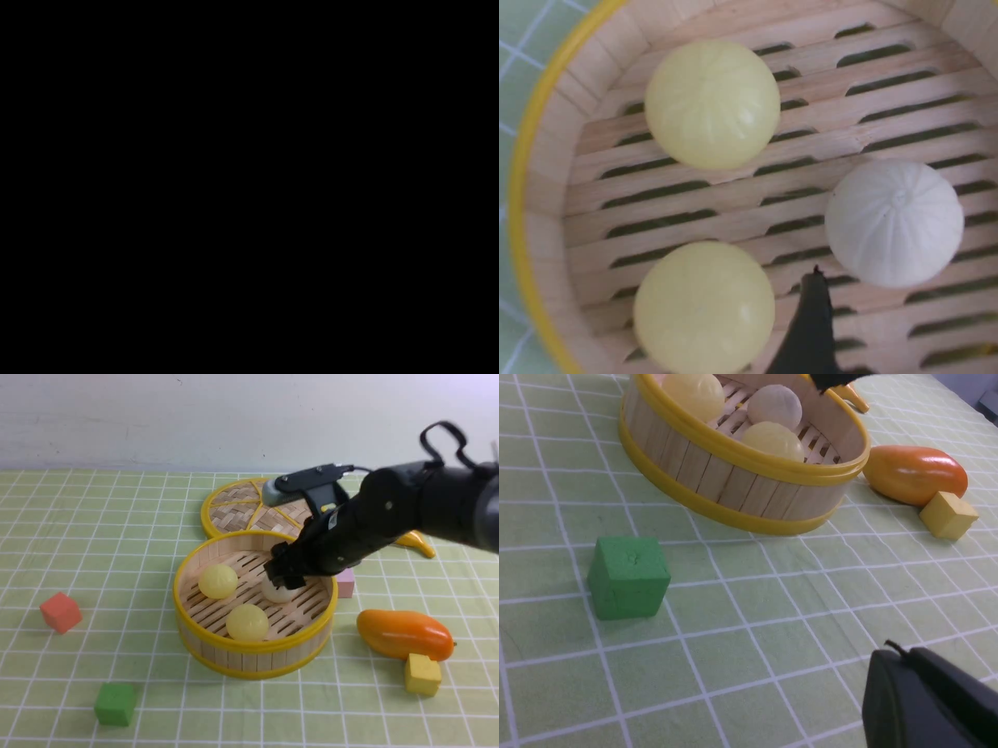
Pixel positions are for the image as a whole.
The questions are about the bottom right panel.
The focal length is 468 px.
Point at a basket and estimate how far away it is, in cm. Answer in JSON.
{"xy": [742, 486], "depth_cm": 34.5}
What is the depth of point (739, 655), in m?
0.284
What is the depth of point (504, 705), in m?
0.214
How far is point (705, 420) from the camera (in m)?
0.392
